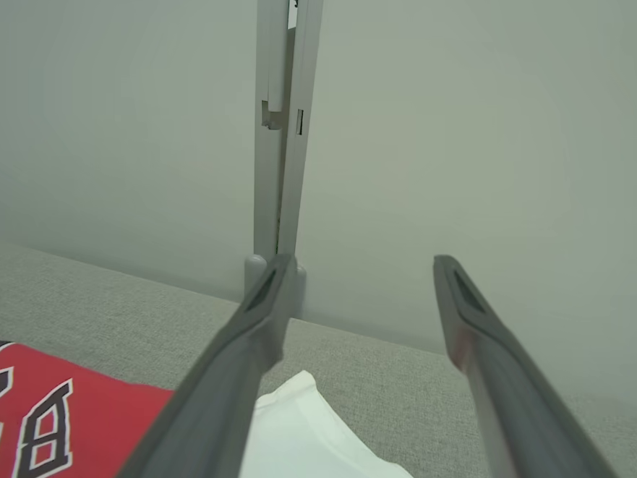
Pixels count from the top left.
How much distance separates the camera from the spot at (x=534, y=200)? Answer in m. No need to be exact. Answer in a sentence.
Along the camera's viewing axis, the spot at (x=534, y=200) is 0.48 m out.

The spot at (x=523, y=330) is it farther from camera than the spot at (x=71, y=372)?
yes

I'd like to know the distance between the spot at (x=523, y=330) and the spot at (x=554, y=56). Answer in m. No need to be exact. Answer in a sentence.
The vector from the spot at (x=523, y=330) to the spot at (x=554, y=56) has a length of 0.42 m.

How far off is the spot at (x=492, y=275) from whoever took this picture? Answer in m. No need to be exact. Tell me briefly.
The depth of the spot at (x=492, y=275) is 0.55 m.

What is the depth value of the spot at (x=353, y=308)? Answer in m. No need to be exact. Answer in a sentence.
The spot at (x=353, y=308) lies at roughly 0.64 m from the camera.

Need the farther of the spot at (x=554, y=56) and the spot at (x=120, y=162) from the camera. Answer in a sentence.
From the camera's viewpoint, the farther of the spot at (x=554, y=56) and the spot at (x=120, y=162) is the spot at (x=120, y=162).

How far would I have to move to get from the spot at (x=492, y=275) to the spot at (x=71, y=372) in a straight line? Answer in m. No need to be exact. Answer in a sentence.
The Euclidean distance from the spot at (x=492, y=275) to the spot at (x=71, y=372) measures 0.53 m.

